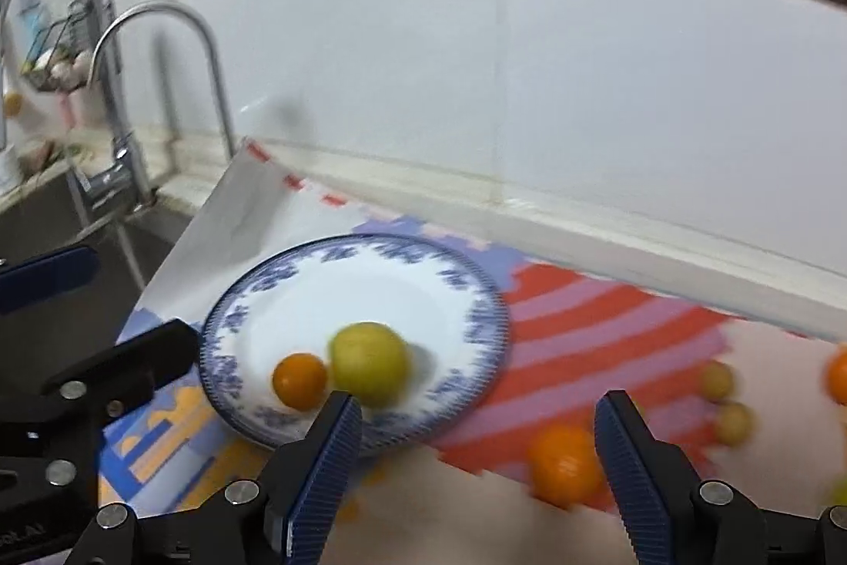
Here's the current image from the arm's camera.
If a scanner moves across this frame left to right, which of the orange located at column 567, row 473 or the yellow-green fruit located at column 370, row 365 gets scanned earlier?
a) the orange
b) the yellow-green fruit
b
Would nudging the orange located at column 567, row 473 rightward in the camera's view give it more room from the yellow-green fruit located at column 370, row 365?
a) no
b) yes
b
